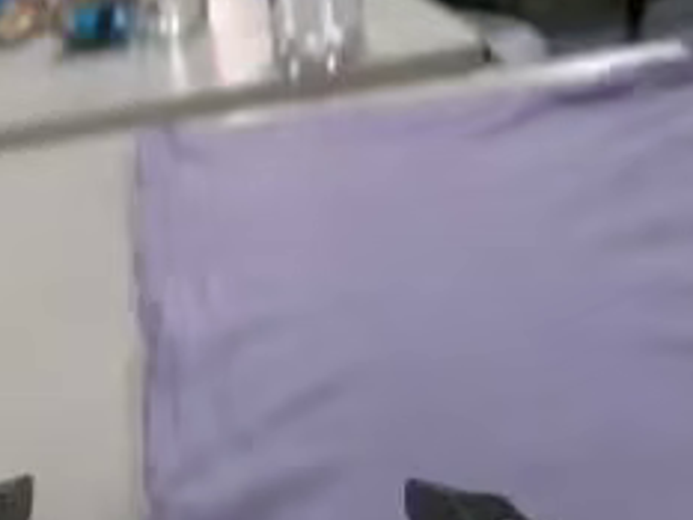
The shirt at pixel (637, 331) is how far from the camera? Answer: approx. 34.0 centimeters
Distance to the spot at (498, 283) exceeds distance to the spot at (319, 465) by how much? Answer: approx. 8.4 centimeters
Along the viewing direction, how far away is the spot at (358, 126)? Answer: approx. 49.6 centimeters
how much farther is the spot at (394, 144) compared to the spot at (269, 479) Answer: approx. 19.7 centimeters
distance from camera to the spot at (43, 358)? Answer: approx. 34.4 centimeters
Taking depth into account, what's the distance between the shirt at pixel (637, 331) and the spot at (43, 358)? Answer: approx. 20.3 centimeters
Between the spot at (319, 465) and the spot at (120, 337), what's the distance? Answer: approx. 10.5 centimeters
